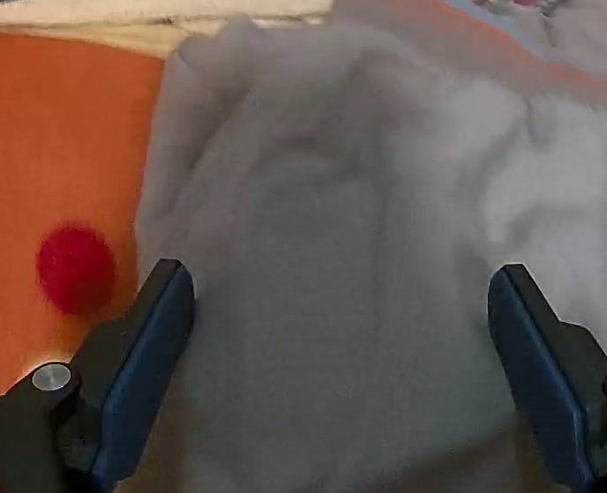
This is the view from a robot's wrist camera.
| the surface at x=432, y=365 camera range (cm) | 11.9 |
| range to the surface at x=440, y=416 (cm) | 11.3 |
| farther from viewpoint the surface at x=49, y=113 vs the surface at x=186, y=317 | surface at x=49, y=113 |
